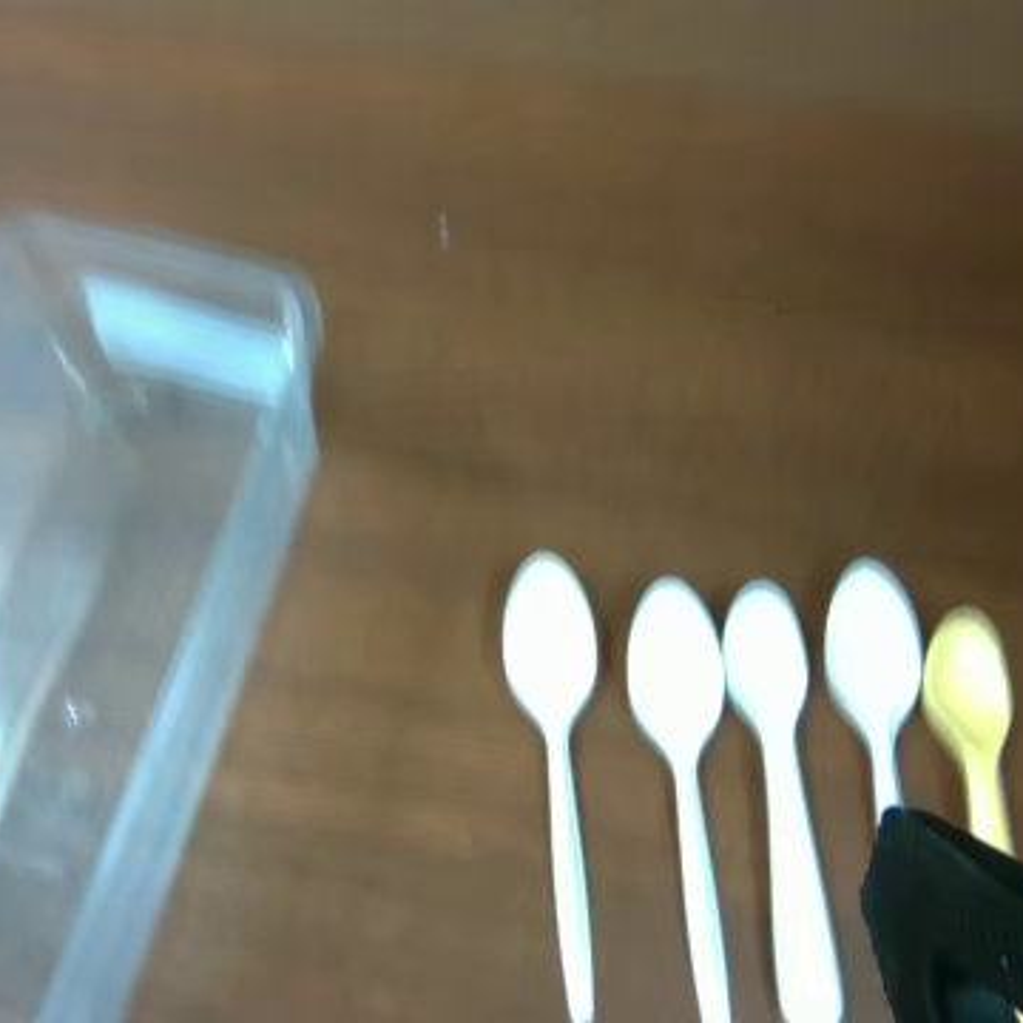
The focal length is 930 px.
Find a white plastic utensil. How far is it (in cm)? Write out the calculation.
Pixel: (870, 626)
Endpoints: (873, 561), (873, 791)
Apparent size = 791 - 561 = 230 px
True size ≈ 9.0 cm
Distance from the camera = focal length · true size / apparent size = 930 · 9.0 / 230 = 36.4 cm
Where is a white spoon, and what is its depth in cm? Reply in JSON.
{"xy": [674, 663], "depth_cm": 36.1}
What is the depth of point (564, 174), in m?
0.46
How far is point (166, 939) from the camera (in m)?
0.34
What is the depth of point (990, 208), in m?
0.45
